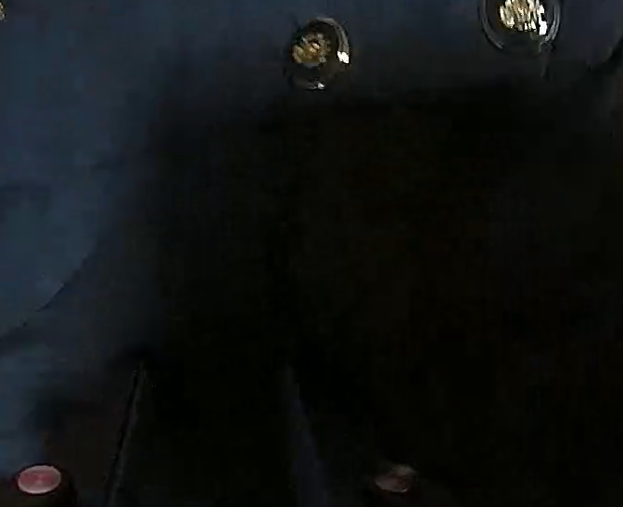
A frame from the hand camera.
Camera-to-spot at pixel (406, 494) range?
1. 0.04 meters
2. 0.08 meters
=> 2
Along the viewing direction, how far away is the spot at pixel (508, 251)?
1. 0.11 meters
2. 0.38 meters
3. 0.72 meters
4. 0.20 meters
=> 1
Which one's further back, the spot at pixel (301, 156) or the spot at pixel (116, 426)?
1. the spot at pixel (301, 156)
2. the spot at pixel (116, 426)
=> 1
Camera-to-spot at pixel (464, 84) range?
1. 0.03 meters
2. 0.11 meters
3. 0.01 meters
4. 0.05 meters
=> 2
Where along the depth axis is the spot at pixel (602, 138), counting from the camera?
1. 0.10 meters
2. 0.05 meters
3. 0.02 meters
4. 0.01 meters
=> 1
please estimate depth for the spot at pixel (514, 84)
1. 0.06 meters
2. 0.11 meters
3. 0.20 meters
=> 2
